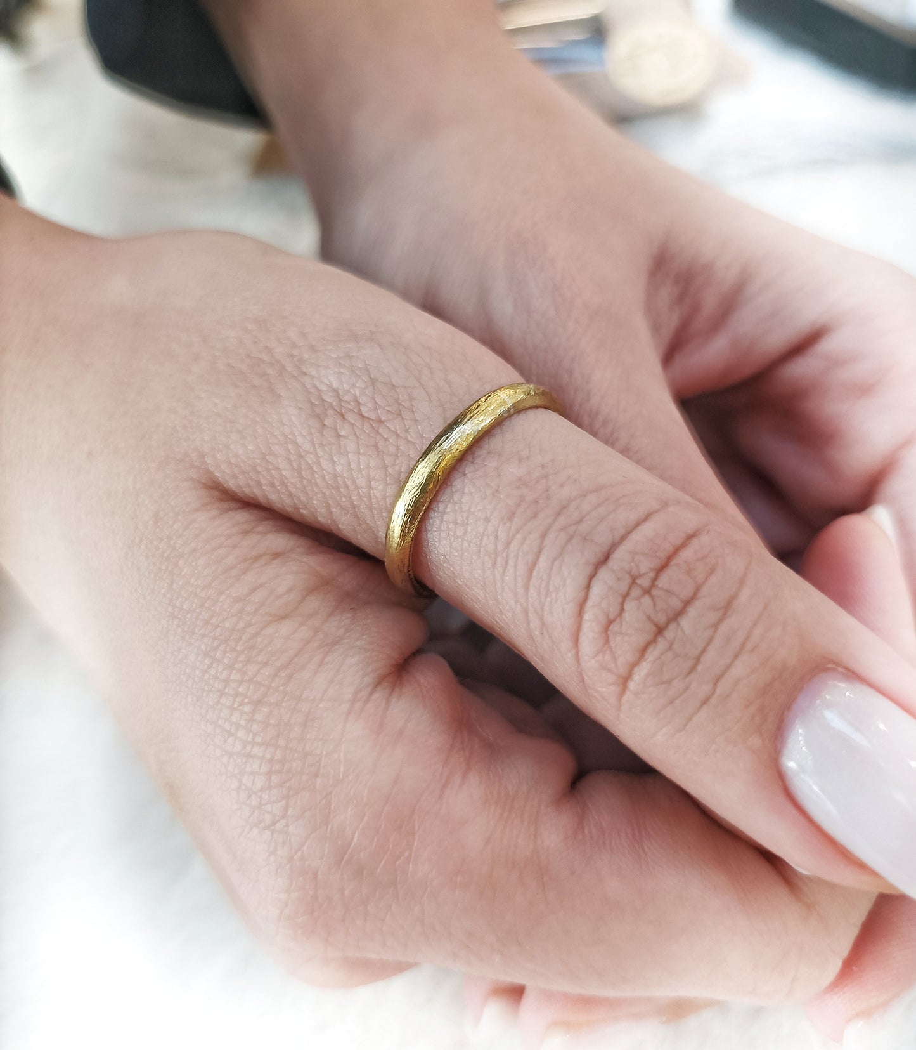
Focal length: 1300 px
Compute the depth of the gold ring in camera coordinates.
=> 4.3 inches
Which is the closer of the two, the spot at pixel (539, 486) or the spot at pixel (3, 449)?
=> The spot at pixel (539, 486)
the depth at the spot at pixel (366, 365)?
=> 4.5 inches
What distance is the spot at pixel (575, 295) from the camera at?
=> 5.2 inches
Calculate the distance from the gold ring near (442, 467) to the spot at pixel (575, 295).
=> 1.3 inches
